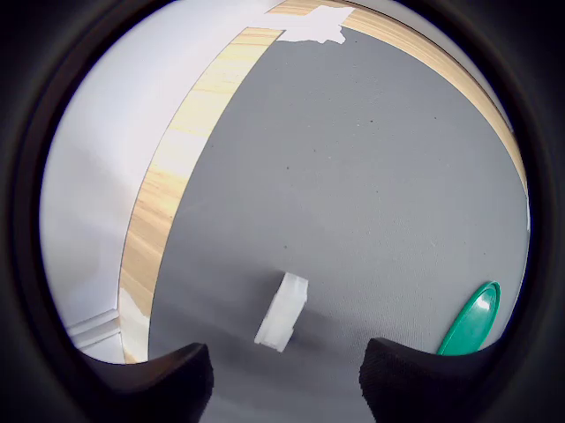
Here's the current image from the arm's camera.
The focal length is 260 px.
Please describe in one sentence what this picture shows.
A wide-angle view past two dark gripper fingers shows a small white block-like object and part of a green object on a grey surface with a wood-patterned edge.
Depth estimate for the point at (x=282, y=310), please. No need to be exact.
~0.08 m
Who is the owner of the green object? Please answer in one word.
Unknown
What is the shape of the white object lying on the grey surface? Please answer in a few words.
Roughly rectangular and elongated.
